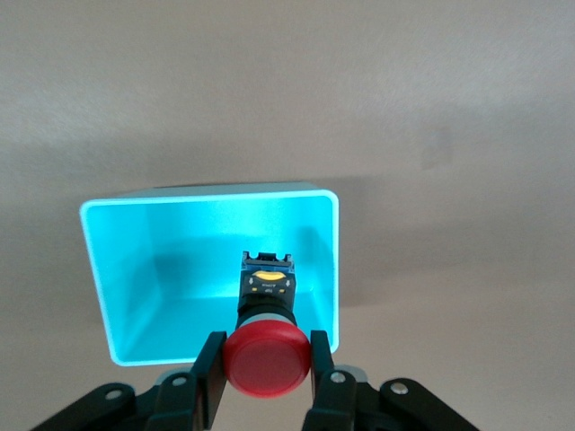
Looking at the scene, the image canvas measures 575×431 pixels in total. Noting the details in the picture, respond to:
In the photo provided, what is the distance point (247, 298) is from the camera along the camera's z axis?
0.541 feet

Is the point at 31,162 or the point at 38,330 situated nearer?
the point at 31,162

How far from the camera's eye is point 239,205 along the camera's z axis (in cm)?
26.1

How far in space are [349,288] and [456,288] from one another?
3.60 inches

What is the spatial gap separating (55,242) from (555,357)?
0.439 meters

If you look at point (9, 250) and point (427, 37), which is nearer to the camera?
point (427, 37)

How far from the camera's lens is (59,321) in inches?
11.10

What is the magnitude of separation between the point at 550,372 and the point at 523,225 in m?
0.152

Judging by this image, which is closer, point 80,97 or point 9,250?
point 80,97

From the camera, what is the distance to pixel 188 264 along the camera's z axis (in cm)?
27.2

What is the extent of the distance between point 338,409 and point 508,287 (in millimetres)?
263

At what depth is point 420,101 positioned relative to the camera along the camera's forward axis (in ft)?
0.816

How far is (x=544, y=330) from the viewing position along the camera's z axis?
1.009 ft

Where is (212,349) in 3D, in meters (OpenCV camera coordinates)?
(-0.032, 0.053, 0.141)

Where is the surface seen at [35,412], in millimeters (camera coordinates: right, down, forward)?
(-224, 170, 305)

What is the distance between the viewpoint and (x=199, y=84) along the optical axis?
9.39 inches

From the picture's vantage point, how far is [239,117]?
246mm
